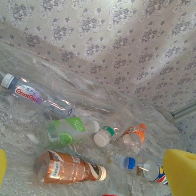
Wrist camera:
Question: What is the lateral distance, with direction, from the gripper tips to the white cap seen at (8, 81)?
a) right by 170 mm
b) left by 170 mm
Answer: b)

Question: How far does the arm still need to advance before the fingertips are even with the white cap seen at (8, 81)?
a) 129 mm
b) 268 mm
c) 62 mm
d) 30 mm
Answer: b)

